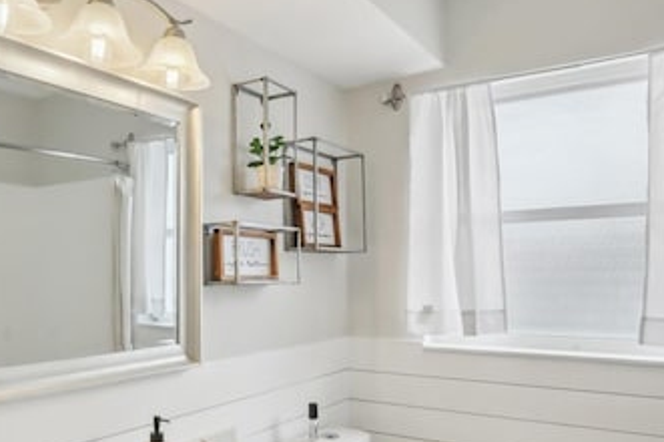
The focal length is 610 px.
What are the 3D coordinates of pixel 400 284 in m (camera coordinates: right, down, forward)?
(0.26, 0.26, 2.47)

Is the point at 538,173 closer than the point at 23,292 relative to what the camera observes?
No

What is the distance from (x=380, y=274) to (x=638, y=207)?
89cm

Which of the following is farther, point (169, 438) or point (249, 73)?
point (249, 73)

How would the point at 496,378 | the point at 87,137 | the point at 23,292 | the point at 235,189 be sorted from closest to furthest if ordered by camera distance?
the point at 23,292 → the point at 87,137 → the point at 235,189 → the point at 496,378

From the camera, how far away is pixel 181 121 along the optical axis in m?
1.63

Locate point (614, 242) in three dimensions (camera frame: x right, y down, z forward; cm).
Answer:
(93, 8, 223)

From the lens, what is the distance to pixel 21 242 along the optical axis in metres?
1.16

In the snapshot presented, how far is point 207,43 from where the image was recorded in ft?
5.92

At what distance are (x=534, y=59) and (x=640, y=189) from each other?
0.57 metres

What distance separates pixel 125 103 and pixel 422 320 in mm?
1396

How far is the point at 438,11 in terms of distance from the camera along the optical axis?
2.41 meters

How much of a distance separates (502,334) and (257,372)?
3.03 feet

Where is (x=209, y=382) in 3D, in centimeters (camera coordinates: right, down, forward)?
(-35, 46, 168)

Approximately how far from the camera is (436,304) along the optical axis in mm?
2335

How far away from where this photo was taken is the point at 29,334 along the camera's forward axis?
1.15m

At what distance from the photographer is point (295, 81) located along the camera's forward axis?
2.25 metres

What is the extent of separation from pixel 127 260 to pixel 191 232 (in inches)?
9.0

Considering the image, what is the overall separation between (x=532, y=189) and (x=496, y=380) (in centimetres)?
70

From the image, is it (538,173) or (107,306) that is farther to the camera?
(538,173)

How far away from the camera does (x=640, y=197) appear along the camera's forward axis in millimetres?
2207

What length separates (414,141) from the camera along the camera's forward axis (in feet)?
8.06

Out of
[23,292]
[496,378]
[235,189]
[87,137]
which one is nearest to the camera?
[23,292]
